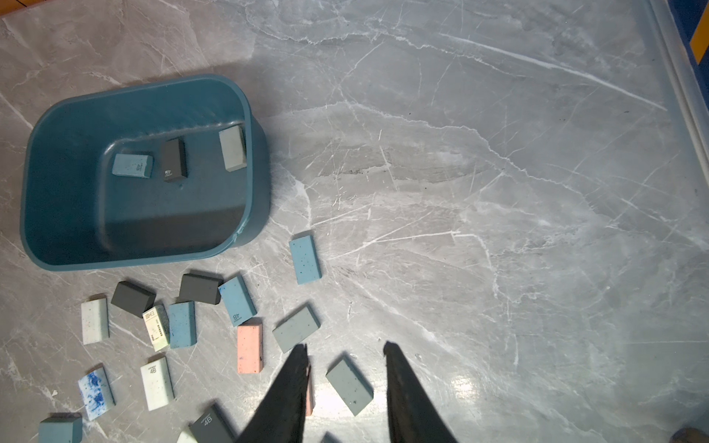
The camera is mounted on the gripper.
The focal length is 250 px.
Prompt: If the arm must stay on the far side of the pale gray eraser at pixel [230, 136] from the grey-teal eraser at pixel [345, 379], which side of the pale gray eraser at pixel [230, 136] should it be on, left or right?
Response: Left

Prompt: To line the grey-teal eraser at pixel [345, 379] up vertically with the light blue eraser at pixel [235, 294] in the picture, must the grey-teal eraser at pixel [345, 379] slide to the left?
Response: Yes

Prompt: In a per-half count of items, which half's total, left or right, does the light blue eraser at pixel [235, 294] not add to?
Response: Right

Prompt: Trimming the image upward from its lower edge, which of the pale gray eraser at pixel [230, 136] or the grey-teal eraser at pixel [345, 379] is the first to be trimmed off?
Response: The grey-teal eraser

